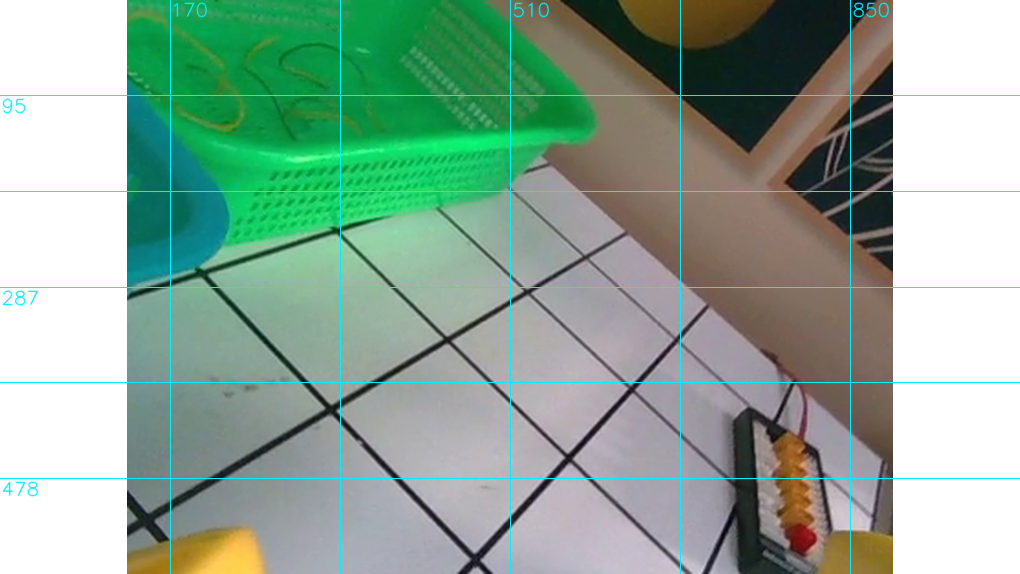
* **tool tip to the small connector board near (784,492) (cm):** 42.4
